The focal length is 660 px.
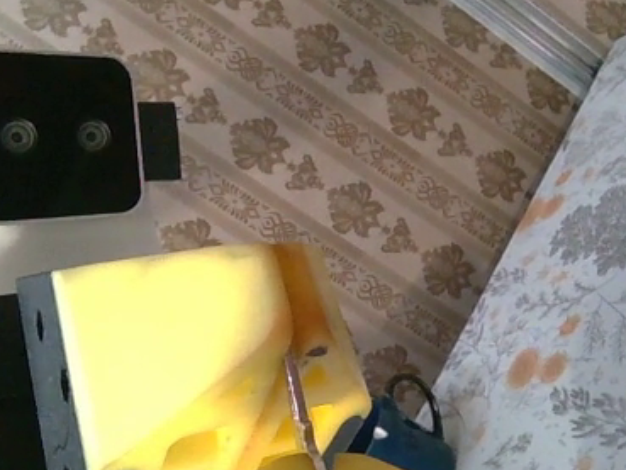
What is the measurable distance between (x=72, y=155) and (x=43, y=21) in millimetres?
639

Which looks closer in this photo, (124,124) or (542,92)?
(124,124)

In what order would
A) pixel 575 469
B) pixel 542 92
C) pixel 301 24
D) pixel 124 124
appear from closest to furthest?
1. pixel 124 124
2. pixel 575 469
3. pixel 301 24
4. pixel 542 92

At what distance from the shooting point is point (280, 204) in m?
0.76

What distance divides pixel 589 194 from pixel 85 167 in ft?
1.86

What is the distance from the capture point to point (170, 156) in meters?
0.19

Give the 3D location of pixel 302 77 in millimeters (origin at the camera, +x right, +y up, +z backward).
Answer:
(-12, 186, -783)

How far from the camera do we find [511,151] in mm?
840

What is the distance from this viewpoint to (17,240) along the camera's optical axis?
16.9cm

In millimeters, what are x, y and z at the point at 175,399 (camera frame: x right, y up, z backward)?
(-19, -23, -91)

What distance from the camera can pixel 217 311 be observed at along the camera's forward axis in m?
0.09

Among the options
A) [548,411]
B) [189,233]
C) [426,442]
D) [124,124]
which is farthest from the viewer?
[189,233]

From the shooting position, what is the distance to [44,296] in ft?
0.36

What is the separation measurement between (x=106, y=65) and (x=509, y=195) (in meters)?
0.73

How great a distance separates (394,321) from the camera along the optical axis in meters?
0.78

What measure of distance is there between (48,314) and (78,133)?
73 millimetres

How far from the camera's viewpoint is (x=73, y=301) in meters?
0.10

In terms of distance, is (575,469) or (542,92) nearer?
(575,469)

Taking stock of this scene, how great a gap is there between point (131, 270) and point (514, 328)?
0.56 meters

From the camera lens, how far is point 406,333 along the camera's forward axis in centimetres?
78.1

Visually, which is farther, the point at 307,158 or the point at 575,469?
the point at 307,158

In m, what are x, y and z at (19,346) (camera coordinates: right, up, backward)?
(-0.065, -0.025, -0.145)

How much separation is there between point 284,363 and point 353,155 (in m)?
0.71
